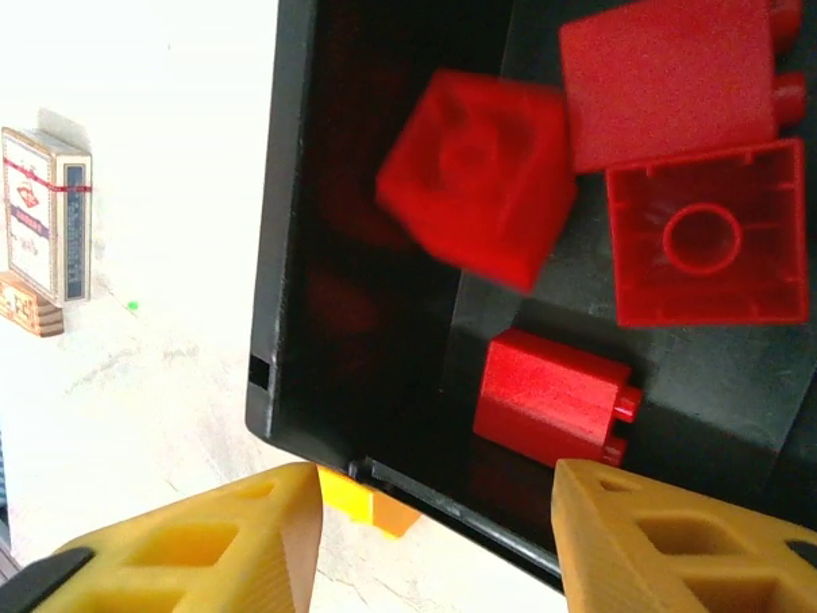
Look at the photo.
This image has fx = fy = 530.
how far to the red block seen at <476, 177> from gripper tips in each direction
(in centimeters)
=> 1.0 to the right, 4.1 up, 5.5 forward
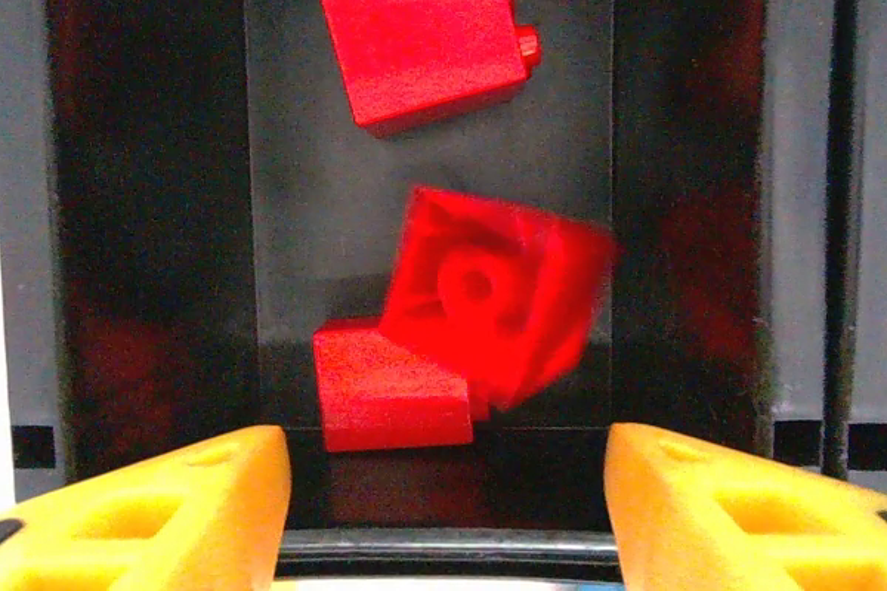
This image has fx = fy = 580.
how far to the red lego seen at <430, 48> from gripper tips in each direction
(in centimeters)
=> 0.3 to the left, 5.4 up, 6.6 forward
